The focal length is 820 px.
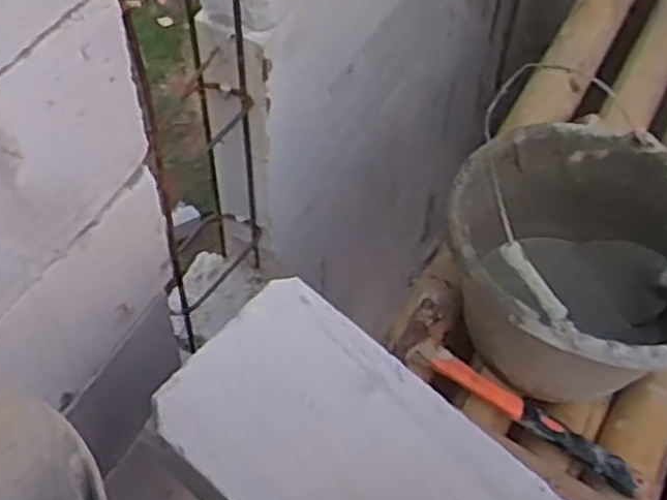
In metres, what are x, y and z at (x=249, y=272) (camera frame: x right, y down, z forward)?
(-0.127, 0.034, 1.235)

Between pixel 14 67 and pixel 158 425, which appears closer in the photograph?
pixel 14 67

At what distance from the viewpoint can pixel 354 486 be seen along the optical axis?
69.3 centimetres

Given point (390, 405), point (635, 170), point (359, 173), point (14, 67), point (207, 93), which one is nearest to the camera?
point (14, 67)

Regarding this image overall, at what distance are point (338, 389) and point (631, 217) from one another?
14.21 inches

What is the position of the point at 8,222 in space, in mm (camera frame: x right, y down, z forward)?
(-258, -22, 637)

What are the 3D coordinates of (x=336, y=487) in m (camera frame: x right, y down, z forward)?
(0.002, 0.200, 0.691)

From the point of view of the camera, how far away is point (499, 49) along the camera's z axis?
6.695 ft

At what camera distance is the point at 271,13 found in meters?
0.91

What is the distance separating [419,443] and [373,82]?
75.3 cm

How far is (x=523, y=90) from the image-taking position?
113.0cm

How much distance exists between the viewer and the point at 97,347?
2.803ft

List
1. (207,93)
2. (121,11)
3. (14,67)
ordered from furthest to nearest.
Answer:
(207,93) → (121,11) → (14,67)

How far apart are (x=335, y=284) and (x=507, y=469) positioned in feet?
2.94

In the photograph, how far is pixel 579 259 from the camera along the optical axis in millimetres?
910

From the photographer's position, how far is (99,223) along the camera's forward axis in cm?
75.6

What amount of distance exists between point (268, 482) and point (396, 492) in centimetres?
10.8

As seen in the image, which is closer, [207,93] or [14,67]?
[14,67]

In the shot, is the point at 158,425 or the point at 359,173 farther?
the point at 359,173

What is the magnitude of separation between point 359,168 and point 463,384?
0.68 metres

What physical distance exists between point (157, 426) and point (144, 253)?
0.731ft

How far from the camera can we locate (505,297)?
0.72m

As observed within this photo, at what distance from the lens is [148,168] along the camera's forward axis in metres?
0.81
